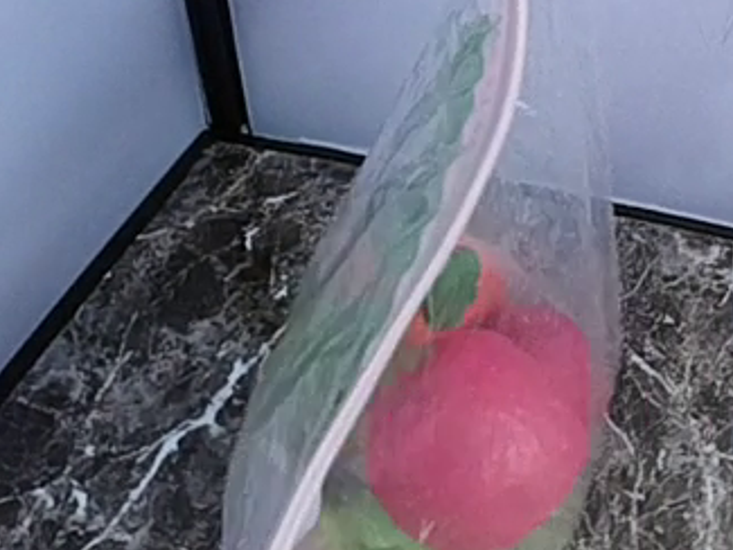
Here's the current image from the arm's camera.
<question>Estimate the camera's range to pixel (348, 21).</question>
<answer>25.9 inches, roughly.</answer>
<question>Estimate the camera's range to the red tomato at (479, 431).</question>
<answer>9.3 inches, roughly.</answer>
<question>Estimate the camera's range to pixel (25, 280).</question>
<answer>21.2 inches, roughly.</answer>
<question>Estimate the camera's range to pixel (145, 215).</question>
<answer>24.9 inches, roughly.</answer>
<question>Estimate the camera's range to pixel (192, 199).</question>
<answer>25.5 inches, roughly.</answer>
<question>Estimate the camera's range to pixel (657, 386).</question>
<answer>19.2 inches, roughly.</answer>
